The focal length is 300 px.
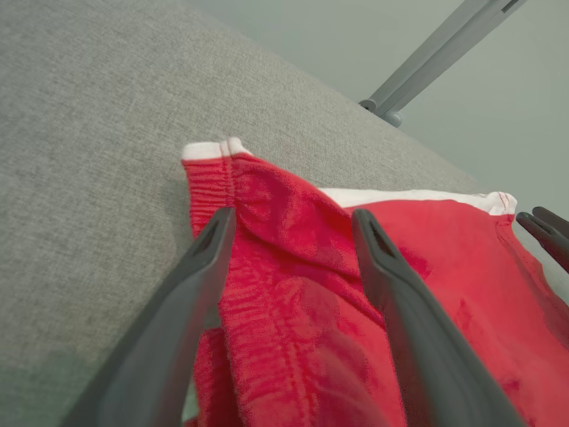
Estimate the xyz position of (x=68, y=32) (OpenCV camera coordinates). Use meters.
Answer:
(-0.108, -0.090, 0.138)

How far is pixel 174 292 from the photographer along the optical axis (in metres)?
0.072

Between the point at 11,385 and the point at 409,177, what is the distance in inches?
9.96

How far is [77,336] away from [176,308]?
4.8 centimetres

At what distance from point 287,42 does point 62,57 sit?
442 millimetres

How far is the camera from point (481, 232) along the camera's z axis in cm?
23.8

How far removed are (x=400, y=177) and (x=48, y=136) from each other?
0.723ft

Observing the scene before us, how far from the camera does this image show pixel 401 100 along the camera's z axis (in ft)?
1.872

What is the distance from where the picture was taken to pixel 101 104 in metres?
0.129

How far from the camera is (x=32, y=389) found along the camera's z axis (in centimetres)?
8.1

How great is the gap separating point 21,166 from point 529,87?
27.80 inches

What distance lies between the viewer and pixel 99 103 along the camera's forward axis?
0.129 m

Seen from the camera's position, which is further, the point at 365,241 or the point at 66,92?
the point at 66,92

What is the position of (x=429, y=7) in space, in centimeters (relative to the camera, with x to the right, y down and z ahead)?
(22.0, -31.2, 42.8)

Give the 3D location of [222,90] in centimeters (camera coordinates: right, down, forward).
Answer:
(-3.7, -7.4, 17.4)

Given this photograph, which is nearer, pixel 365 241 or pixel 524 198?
pixel 365 241

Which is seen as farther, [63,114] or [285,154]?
[285,154]

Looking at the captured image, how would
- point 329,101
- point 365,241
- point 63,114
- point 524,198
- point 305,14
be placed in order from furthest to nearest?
point 524,198
point 305,14
point 329,101
point 63,114
point 365,241

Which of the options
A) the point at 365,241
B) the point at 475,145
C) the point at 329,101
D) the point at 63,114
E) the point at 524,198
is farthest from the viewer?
the point at 524,198

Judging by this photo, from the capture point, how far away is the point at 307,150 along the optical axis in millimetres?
186

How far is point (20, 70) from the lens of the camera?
0.385 ft

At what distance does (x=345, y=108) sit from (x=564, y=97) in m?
0.541

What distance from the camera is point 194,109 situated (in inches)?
6.12
